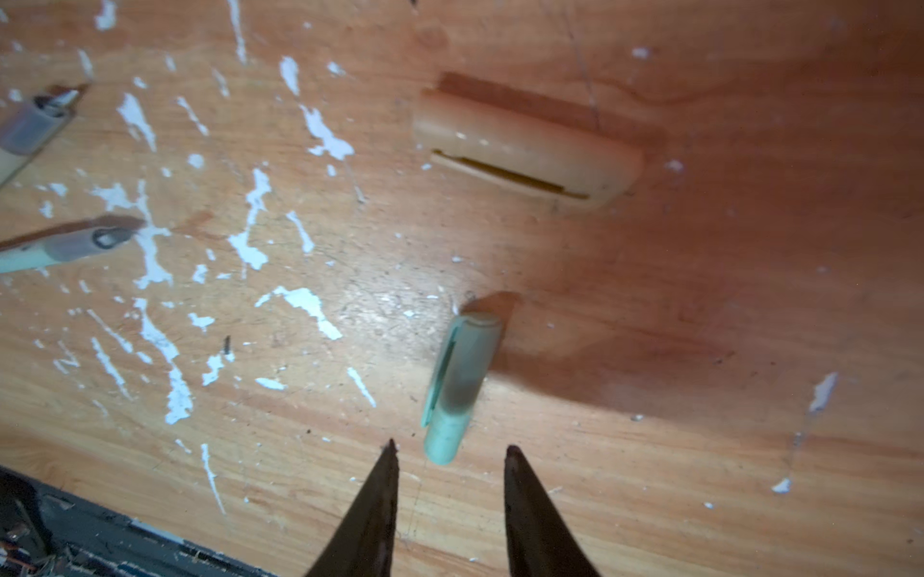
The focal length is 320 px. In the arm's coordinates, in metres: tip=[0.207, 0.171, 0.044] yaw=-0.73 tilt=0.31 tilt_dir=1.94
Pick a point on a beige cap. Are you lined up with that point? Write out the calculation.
Beige cap: pixel (525, 144)
Spot straight below the gripper: (462, 420)
Error right in the image ≈ 0.015 m
Error up in the image ≈ 0.082 m
Image right, in the arm's axes = (cos(yaw), sin(yaw)) = (cos(-0.73), sin(-0.73)) = (0.745, -0.667)
Image up, in the arm's axes = (-sin(yaw), cos(yaw)) = (0.667, 0.745)
Move = error right × image right + error up × image up = 0.015 × (0.745, -0.667) + 0.082 × (0.667, 0.745) = (0.066, 0.051) m
Target = tip + move = (0.207, 0.171) + (0.066, 0.051) = (0.273, 0.222) m
Length of the move = √(0.066² + 0.051²) = 0.083 m
Lined up (within 0.02 m)? 0.083 ≥ 0.02, so no
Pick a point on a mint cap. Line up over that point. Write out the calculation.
Mint cap: pixel (462, 385)
Spot straight below the gripper: (462, 420)
Error right in the image ≈ 0.001 m
Error up in the image ≈ 0.013 m
Image right, in the arm's axes = (cos(yaw), sin(yaw)) = (cos(-0.73), sin(-0.73)) = (0.745, -0.667)
Image up, in the arm's axes = (-sin(yaw), cos(yaw)) = (0.667, 0.745)
Move = error right × image right + error up × image up = 0.001 × (0.745, -0.667) + 0.013 × (0.667, 0.745) = (0.009, 0.009) m
Target = tip + move = (0.207, 0.171) + (0.009, 0.009) = (0.216, 0.180) m
Length of the move = √(0.009² + 0.009²) = 0.013 m
Lined up before moving (within 0.02 m)? 0.013 < 0.02, so yes
